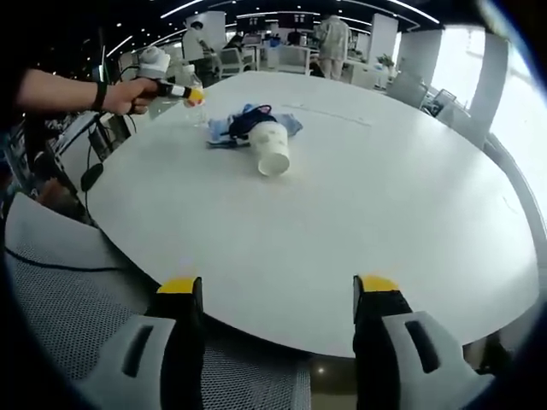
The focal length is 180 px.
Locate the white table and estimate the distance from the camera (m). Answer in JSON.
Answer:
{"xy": [359, 213], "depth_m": 0.259}

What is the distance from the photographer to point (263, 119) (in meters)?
0.34

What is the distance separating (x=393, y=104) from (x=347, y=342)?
1.01m

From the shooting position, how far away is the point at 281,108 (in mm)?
499

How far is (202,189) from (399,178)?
385 mm

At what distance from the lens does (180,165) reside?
0.33 metres

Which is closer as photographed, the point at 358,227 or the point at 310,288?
the point at 310,288

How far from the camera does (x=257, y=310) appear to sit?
0.17m

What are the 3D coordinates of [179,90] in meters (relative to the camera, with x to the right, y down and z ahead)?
(-0.206, -0.238, 0.288)

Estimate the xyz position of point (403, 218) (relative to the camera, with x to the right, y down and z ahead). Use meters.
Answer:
(0.218, 0.027, 0.253)

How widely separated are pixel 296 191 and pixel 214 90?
2.240 ft

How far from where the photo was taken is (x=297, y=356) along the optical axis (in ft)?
0.46

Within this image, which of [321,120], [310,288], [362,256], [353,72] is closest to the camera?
[310,288]

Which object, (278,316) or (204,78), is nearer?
(278,316)

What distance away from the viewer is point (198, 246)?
0.725 feet

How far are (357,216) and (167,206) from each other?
305mm

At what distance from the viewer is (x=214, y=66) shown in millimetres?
2485

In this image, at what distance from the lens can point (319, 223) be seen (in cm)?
24.8
